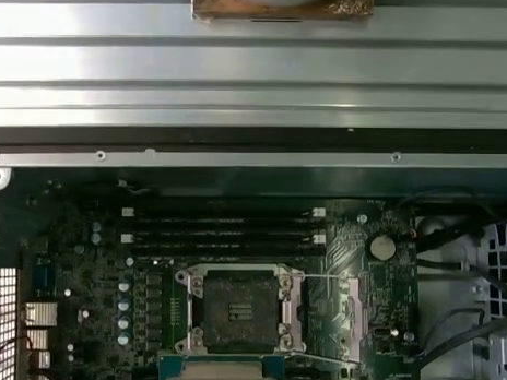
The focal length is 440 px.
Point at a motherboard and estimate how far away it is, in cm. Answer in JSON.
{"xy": [140, 278], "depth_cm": 34.5}
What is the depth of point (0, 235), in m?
0.244
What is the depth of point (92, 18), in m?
0.381
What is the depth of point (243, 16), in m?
0.378
